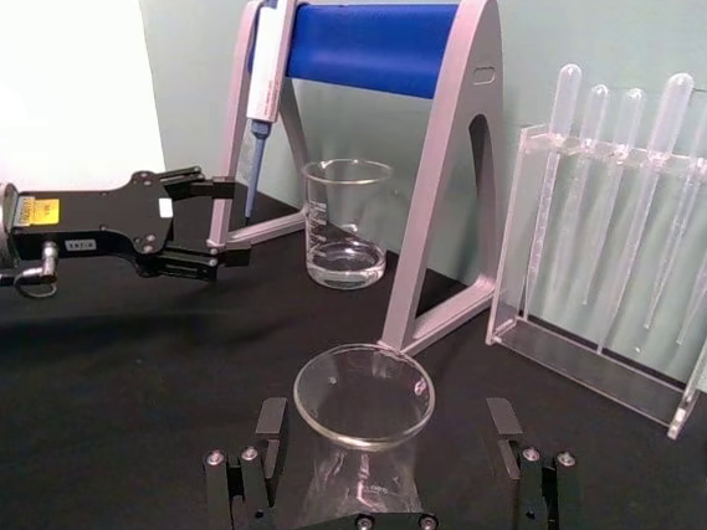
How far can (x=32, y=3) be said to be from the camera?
2.732 ft

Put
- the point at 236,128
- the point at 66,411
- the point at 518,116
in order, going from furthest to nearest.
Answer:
the point at 236,128 → the point at 518,116 → the point at 66,411

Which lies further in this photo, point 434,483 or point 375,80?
point 375,80

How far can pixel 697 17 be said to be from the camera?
1.026ft

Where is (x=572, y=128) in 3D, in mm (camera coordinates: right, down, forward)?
(159, -100, 350)

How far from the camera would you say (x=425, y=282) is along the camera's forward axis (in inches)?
20.98

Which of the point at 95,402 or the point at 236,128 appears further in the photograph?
the point at 236,128

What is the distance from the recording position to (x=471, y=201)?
1.613 ft

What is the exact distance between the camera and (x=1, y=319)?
44.6 cm

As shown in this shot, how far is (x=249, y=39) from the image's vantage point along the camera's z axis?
498 millimetres

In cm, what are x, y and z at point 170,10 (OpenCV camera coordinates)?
(-31.8, -44.4, 84.6)

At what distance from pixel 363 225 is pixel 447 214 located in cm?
9.8

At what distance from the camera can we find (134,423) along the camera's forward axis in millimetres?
339

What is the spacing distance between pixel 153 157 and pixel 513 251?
2.942 ft

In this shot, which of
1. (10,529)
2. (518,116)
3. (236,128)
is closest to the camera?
(10,529)

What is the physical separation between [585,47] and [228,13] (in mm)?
547

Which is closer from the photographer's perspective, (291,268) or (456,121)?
(456,121)

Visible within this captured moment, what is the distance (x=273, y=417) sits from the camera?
0.169 metres

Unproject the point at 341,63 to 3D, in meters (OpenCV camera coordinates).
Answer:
(-0.011, -0.177, 0.427)

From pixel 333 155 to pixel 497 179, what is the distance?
27.8cm

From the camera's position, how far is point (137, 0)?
92.8 centimetres

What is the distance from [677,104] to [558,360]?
0.211m
